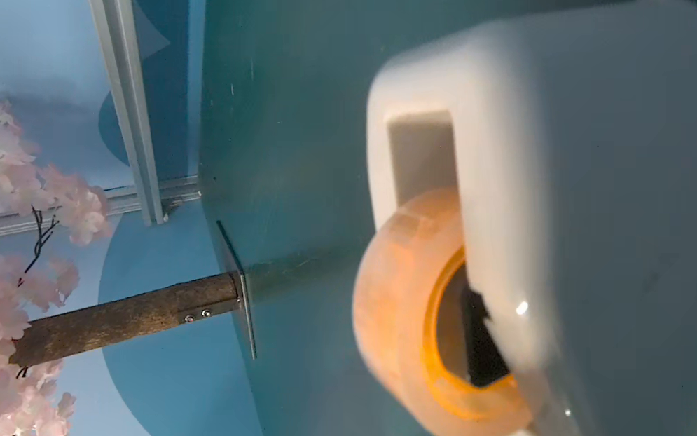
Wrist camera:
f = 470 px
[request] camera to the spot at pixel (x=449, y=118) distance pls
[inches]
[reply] 3.0 inches or so.
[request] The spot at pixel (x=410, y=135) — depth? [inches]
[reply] Roughly 3.6 inches.
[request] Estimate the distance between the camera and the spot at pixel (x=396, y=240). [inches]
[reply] It's 3.3 inches away.
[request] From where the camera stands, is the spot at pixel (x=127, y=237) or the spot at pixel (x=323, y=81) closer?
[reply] It's the spot at pixel (x=323, y=81).
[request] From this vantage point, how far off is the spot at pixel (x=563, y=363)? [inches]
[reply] Looks like 2.6 inches.
